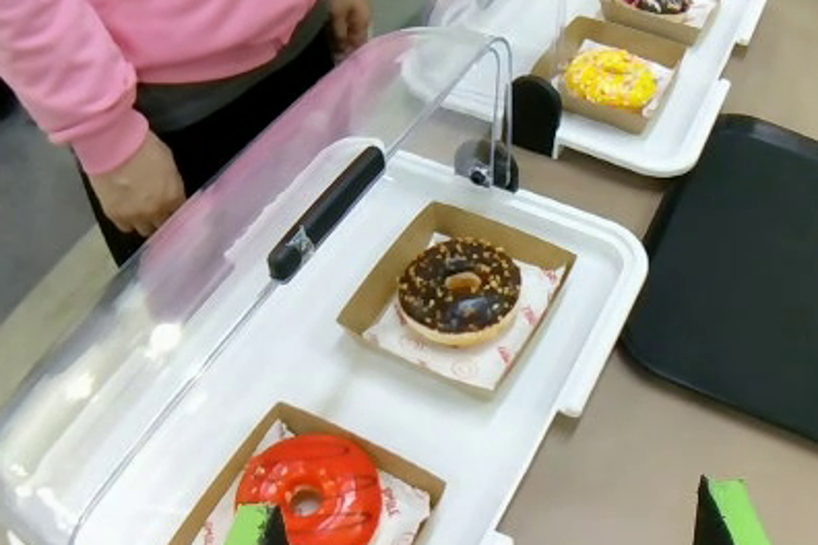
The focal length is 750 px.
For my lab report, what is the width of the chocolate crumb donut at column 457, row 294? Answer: Approx. 0.090 m.
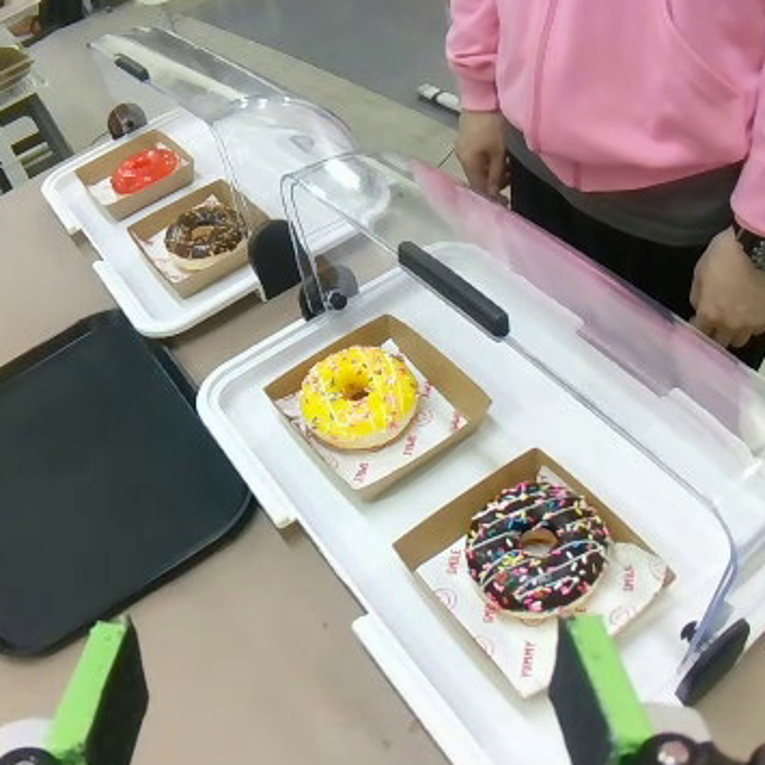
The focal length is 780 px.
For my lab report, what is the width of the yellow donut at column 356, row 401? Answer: Approx. 0.092 m.
